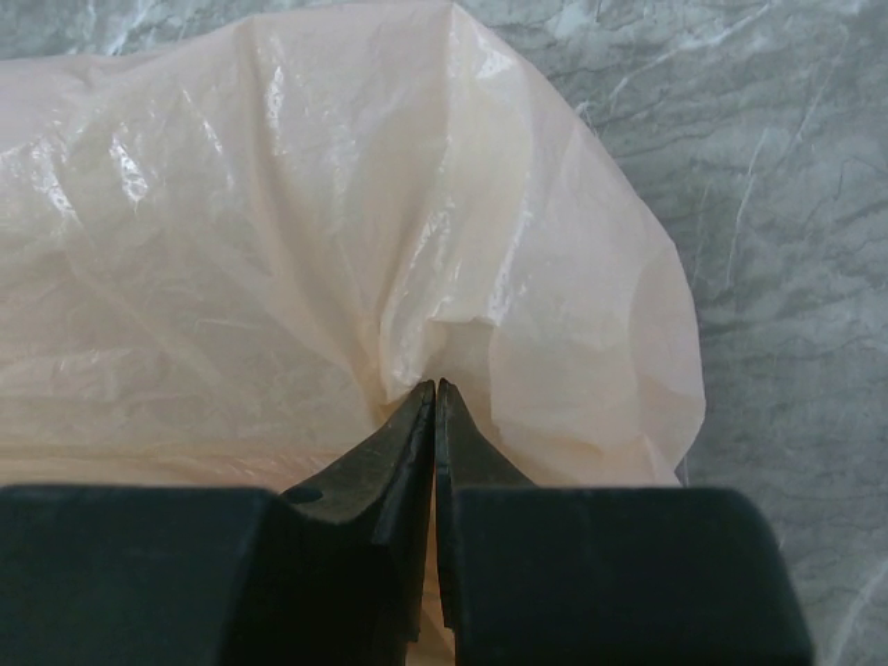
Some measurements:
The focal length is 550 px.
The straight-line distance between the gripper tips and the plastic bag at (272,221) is 10 cm.
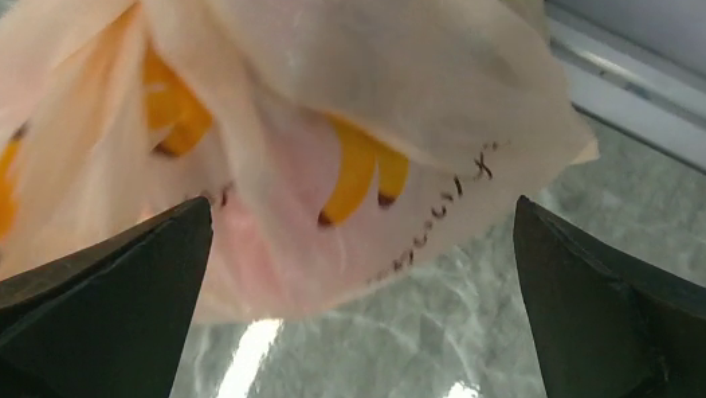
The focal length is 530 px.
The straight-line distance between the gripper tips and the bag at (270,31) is 7 cm.
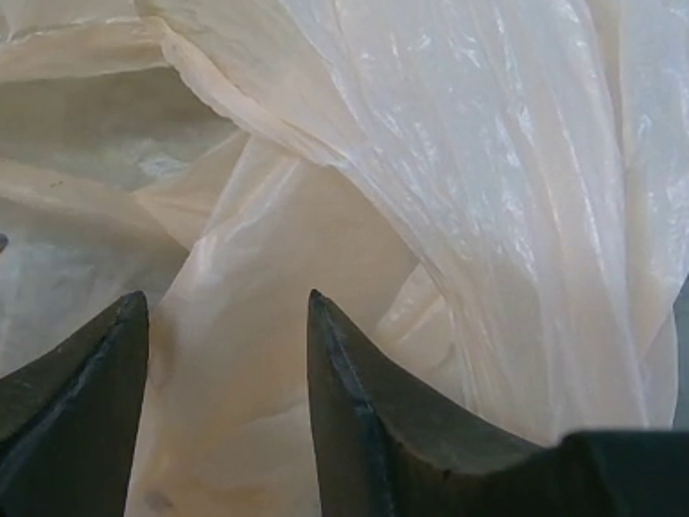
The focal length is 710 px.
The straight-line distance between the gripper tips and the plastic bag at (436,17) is 8 cm.
